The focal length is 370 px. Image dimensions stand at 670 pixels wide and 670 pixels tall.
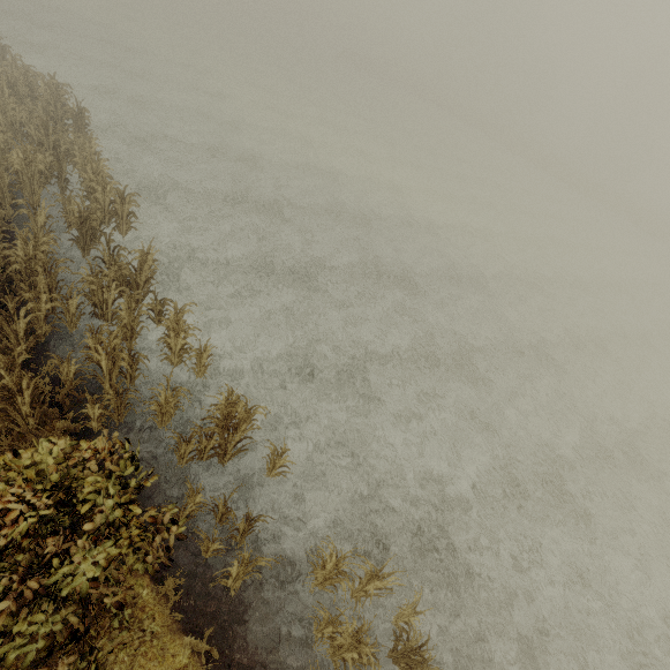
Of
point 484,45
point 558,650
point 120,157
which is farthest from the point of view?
point 484,45

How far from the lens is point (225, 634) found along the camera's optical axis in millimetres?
6414

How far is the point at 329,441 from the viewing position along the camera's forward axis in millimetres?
9895

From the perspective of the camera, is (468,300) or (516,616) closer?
(516,616)

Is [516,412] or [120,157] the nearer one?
[516,412]

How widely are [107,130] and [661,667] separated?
27168mm

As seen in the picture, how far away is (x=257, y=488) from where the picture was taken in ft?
27.6

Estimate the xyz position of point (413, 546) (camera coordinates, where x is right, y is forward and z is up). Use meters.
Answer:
(1.86, 8.62, -4.99)

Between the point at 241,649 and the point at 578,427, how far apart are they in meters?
13.3

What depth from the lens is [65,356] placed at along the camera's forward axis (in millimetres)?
9114

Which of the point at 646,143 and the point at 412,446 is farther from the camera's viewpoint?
the point at 646,143

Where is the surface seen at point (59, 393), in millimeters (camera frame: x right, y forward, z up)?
(-6124, 8423, -1312)

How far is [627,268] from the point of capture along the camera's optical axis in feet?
103

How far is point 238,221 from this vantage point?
16.0 metres

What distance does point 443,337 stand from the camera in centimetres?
1493

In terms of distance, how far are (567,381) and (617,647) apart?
31.8 feet

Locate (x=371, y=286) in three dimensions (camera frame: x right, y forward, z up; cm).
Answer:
(160, 1581, 208)

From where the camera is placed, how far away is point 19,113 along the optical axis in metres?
14.1

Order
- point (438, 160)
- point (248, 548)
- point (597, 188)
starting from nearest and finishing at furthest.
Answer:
point (248, 548) → point (438, 160) → point (597, 188)
